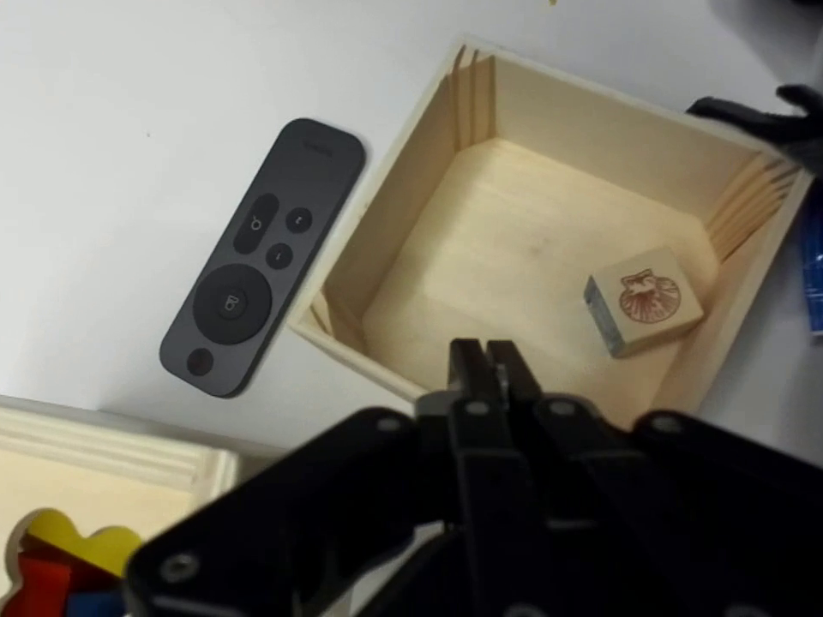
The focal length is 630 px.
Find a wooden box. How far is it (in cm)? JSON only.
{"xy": [542, 178], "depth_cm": 28.1}
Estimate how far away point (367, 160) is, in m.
0.30
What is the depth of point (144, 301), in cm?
30.7
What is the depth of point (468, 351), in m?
0.16
